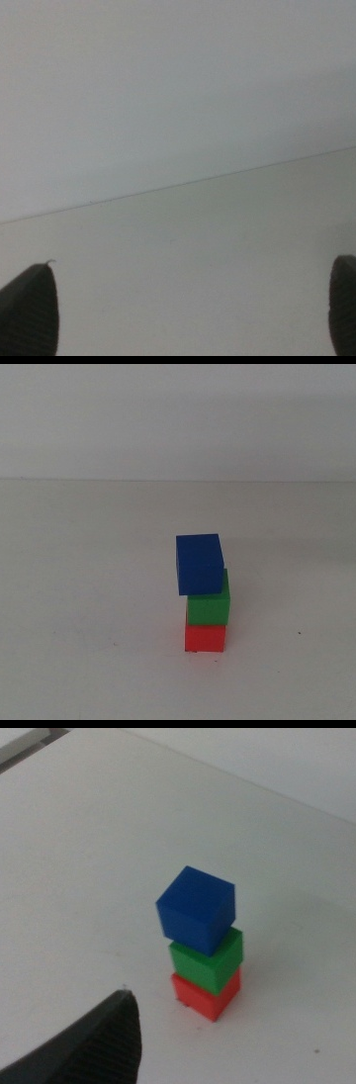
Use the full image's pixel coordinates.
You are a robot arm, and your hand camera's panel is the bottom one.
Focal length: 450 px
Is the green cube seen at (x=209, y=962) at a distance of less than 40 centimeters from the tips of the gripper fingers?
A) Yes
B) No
A
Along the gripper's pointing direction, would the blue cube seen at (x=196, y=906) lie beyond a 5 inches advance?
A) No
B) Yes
B
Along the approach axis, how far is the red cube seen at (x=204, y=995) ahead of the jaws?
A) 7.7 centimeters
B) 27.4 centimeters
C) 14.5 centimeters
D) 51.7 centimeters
B
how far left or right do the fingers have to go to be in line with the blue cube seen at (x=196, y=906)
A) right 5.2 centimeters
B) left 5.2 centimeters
B
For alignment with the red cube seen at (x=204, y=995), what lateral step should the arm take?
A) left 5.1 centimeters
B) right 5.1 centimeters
A
